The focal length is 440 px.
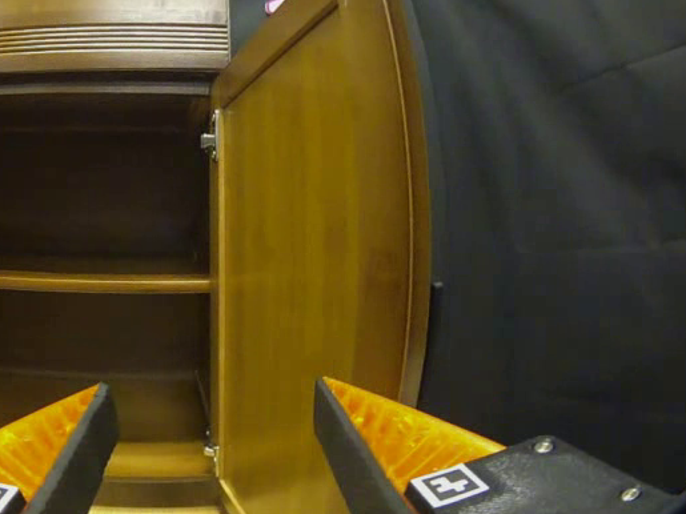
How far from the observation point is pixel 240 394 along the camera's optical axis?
0.362 m

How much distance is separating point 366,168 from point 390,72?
4.6cm

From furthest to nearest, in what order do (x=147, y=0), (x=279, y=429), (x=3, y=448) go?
(x=147, y=0)
(x=279, y=429)
(x=3, y=448)

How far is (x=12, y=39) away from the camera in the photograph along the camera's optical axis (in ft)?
0.883

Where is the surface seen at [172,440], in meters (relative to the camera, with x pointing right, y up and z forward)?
(-0.194, -0.280, 0.480)

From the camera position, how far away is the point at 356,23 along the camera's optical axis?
0.167 m

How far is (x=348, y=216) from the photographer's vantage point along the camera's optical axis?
0.196 metres

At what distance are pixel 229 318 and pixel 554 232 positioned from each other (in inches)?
27.78

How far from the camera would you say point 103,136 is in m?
0.596

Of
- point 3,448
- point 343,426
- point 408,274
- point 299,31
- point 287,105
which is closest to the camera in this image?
point 3,448

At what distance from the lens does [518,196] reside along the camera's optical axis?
2.901 ft

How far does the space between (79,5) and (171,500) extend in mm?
687

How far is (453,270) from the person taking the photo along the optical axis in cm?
104.6

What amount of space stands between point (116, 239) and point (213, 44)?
1.392ft

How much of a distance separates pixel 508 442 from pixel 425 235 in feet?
3.013

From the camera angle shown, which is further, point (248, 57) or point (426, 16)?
point (426, 16)

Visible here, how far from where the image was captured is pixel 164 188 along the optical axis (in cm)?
65.8

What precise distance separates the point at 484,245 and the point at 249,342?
2.495 ft

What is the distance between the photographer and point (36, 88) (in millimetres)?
301

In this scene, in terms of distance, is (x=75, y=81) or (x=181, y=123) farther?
(x=181, y=123)

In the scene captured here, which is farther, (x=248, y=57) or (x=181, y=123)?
(x=181, y=123)

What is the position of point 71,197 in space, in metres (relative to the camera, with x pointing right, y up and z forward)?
(-0.442, 0.102, 0.591)

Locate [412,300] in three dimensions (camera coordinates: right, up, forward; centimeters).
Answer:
(2.7, -1.9, 16.0)
